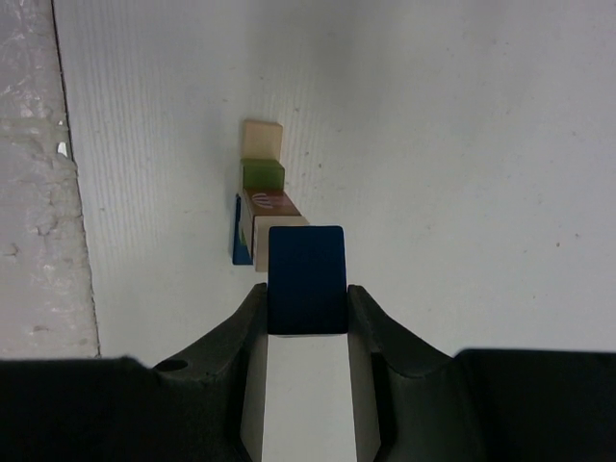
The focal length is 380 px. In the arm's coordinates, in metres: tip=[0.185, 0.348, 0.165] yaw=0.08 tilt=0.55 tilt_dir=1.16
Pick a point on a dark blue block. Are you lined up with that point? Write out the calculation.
Dark blue block: pixel (306, 279)
Where the gripper would land: (312, 282)
Gap right in the picture ≈ -0.005 m
Gap up in the picture ≈ 0.007 m
Picture right, in the arm's axes = (cos(yaw), sin(yaw)) = (cos(0.08), sin(0.08)) = (0.997, 0.080)
Picture up, in the arm's axes = (-sin(yaw), cos(yaw)) = (-0.080, 0.997)
Move = gap right × picture right + gap up × picture up = -0.005 × (0.997, 0.080) + 0.007 × (-0.080, 0.997) = (-0.006, 0.007) m
New position = tip + move = (0.185, 0.348) + (-0.006, 0.007) = (0.179, 0.355) m
Length of the move = √((-0.006)² + 0.007²) = 0.009 m
Lined up (within 0.02 m)? 0.009 < 0.02, so yes
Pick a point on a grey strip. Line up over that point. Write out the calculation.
Grey strip: pixel (38, 173)
Where the gripper would land: (312, 282)
Gap right in the picture ≈ -0.148 m
Gap up in the picture ≈ 0.014 m
Picture right, in the arm's axes = (cos(yaw), sin(yaw)) = (cos(0.08), sin(0.08)) = (0.997, 0.080)
Picture up, in the arm's axes = (-sin(yaw), cos(yaw)) = (-0.080, 0.997)
Move = gap right × picture right + gap up × picture up = -0.148 × (0.997, 0.080) + 0.014 × (-0.080, 0.997) = (-0.149, 0.002) m
New position = tip + move = (0.185, 0.348) + (-0.149, 0.002) = (0.036, 0.350) m
Length of the move = √((-0.149)² + 0.002²) = 0.149 m
Lined up before moving (within 0.02 m)? 0.149 ≥ 0.02, so no
